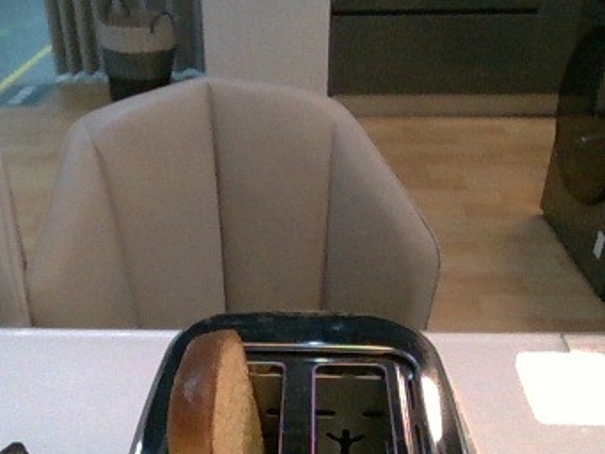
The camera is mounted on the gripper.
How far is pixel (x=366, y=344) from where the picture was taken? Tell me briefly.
The distance from the camera to pixel (x=366, y=344) is 381 mm.
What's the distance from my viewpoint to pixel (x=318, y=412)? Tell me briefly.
The distance between the lens and pixel (x=318, y=412) is 379 mm.
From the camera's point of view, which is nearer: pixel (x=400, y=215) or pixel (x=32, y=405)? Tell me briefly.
The nearer to the camera, of pixel (x=400, y=215) and pixel (x=32, y=405), is pixel (x=32, y=405).
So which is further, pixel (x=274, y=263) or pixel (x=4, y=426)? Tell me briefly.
Of pixel (x=274, y=263) and pixel (x=4, y=426), the one with the larger depth is pixel (x=274, y=263).
